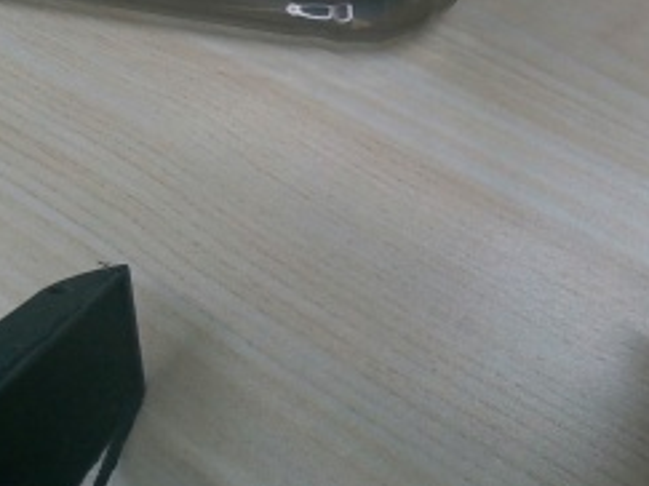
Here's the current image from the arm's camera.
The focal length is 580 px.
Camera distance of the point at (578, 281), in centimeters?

10.3

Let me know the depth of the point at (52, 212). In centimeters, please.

11.6

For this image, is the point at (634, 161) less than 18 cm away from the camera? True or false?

true

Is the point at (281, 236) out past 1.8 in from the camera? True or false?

true

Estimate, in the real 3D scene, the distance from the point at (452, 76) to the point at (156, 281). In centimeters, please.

7.7

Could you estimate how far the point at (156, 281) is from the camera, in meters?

0.108

